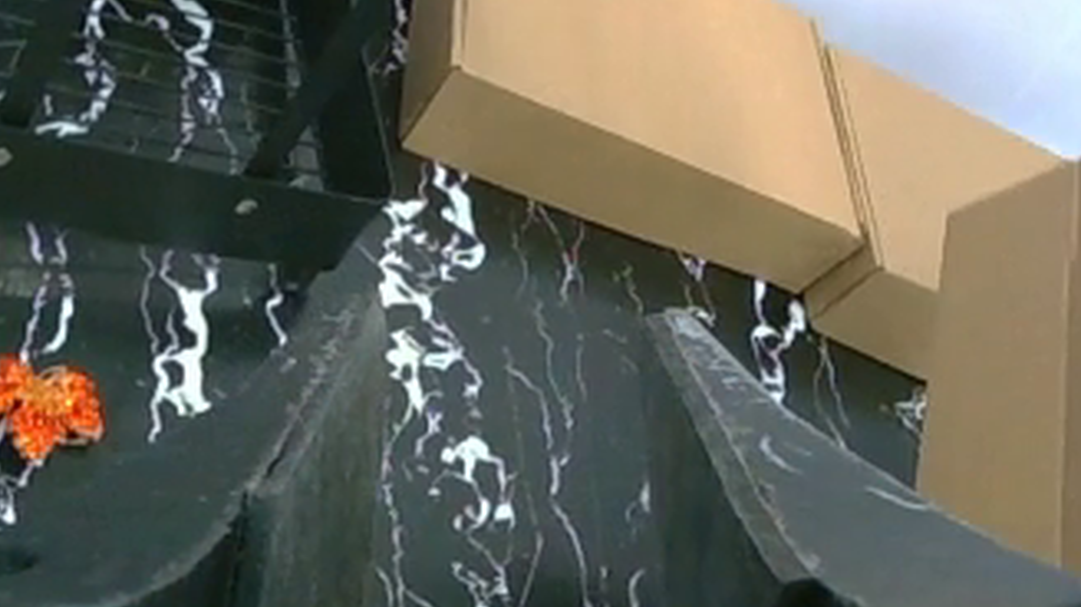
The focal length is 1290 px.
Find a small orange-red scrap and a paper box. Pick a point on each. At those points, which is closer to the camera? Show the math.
Small orange-red scrap: at (47, 410), depth ≈ 47.0 cm
Paper box: at (924, 156), depth ≈ 79.7 cm
Compare the depths: 47.0 < 79.7
Answer: small orange-red scrap
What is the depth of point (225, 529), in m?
0.078
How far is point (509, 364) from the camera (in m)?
0.606
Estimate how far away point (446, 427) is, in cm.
56.5
